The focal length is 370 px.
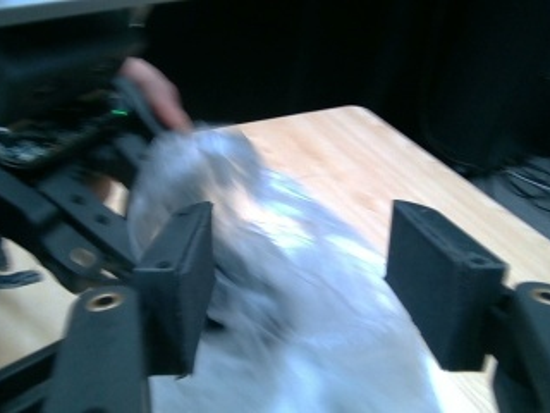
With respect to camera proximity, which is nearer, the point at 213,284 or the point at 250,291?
the point at 213,284

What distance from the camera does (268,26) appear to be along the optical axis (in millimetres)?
1279

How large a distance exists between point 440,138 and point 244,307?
1.68 m

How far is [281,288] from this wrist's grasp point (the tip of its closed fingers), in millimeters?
33

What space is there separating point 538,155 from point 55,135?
2379 mm

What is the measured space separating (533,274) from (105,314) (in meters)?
0.49

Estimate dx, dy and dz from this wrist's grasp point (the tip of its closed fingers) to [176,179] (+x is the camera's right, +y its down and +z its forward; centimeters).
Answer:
(-4.5, -1.7, 2.8)

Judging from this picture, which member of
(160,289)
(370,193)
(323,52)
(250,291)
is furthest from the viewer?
(323,52)

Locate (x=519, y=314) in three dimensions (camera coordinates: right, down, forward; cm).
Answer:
(4.1, 1.8, 6.3)

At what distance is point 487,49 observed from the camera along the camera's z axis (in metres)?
1.35

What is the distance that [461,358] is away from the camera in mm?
77

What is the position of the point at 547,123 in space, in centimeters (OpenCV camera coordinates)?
(129.6, -39.7, 177.8)

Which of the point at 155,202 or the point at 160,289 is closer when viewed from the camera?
the point at 160,289

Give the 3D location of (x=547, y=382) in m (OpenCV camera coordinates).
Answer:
(0.038, 0.024, 0.052)

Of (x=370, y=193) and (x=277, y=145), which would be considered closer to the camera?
(x=370, y=193)

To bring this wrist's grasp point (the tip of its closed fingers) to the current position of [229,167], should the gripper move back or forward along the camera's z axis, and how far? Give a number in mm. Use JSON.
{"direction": "forward", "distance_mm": 36}

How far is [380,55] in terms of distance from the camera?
1.52 m

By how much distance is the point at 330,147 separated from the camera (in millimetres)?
585

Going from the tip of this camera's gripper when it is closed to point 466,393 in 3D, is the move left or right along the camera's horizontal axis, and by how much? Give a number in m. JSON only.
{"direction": "right", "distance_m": 0.154}

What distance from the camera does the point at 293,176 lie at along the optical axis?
51.2 cm

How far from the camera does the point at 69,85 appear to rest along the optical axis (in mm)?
130

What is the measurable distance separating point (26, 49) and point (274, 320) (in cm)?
11.8

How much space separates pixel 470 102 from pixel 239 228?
5.248 feet

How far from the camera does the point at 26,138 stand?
4.96 inches

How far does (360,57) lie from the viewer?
5.079ft

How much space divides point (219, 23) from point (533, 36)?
105.7cm

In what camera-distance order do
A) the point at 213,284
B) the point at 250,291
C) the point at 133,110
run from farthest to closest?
the point at 133,110 → the point at 250,291 → the point at 213,284
